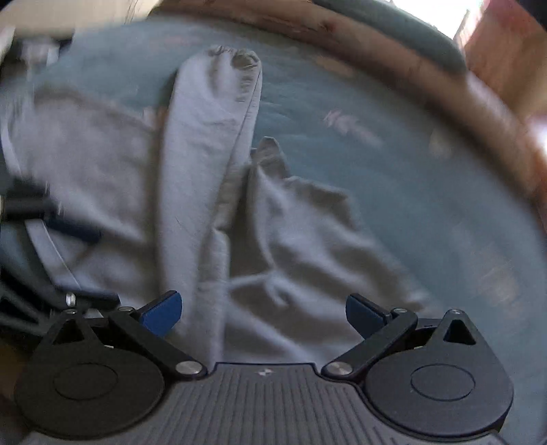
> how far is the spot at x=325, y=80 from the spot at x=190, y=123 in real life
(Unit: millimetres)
394mm.
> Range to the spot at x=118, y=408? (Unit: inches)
1.5in.
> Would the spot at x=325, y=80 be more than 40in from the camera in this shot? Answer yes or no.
No.
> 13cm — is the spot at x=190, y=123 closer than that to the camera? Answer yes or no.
No.
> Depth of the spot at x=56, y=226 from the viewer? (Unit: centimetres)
16.0cm.
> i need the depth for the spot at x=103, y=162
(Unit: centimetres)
24.7cm.
